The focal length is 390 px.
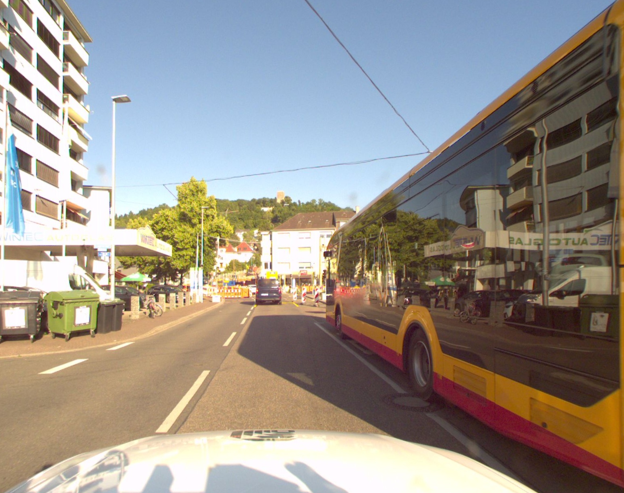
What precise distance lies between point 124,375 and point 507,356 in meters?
5.55

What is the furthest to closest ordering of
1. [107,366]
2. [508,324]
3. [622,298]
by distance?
[107,366]
[508,324]
[622,298]

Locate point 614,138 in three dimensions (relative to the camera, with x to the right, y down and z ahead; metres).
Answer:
(1.63, -0.57, 2.49)

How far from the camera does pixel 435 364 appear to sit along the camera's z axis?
475 cm

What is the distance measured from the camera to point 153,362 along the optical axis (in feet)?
23.7

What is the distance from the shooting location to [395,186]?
21.5 ft

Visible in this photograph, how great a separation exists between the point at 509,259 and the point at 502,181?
697 millimetres

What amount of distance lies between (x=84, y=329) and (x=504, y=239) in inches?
461

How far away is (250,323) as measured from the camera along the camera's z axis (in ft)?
50.3

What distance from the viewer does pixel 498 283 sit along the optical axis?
12.1ft

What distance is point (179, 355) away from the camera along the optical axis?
8.03m

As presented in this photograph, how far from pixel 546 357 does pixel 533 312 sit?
341 millimetres

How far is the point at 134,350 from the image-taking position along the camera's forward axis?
28.7 feet

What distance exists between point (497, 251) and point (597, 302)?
1236 mm

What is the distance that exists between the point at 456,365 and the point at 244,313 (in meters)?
17.5

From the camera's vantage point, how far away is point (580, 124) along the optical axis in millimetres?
2880

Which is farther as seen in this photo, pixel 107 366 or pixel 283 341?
pixel 283 341

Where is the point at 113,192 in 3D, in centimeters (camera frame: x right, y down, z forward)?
(-727, -196, 1361)

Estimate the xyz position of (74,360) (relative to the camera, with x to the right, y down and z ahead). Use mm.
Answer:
(-5035, 2356, 7491)

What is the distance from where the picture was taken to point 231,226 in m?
48.0

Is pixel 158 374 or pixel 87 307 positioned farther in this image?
pixel 87 307

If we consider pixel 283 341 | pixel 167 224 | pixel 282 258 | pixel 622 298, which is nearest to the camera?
pixel 622 298

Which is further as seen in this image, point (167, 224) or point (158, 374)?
point (167, 224)
